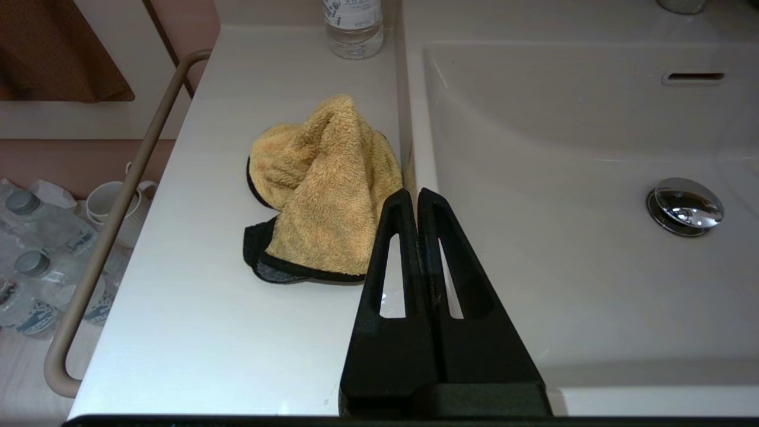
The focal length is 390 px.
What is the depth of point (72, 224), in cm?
64.2
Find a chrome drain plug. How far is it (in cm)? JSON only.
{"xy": [686, 209], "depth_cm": 40.0}
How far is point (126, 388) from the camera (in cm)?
24.8
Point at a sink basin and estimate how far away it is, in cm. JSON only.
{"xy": [565, 128], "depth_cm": 44.8}
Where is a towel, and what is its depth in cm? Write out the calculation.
Position in the image: (322, 168)
Edge pixels: (320, 279), (327, 100)
Size in the image = sqrt((327 - 320)^2 + (279 - 100)^2) = 179 px
Real size ≈ 12.6 cm
Depth = focal length * real size / size in the image = 390 * 12.6 / 179 = 27.5 cm
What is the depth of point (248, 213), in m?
0.34
